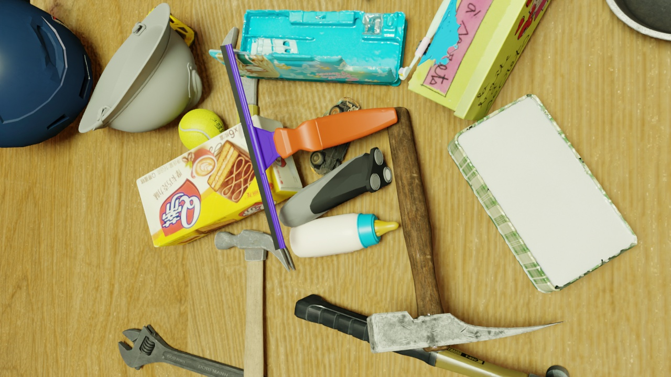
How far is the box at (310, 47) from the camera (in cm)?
61.2
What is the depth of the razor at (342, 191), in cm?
62.7
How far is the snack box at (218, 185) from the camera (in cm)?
67.9
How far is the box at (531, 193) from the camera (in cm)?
54.3
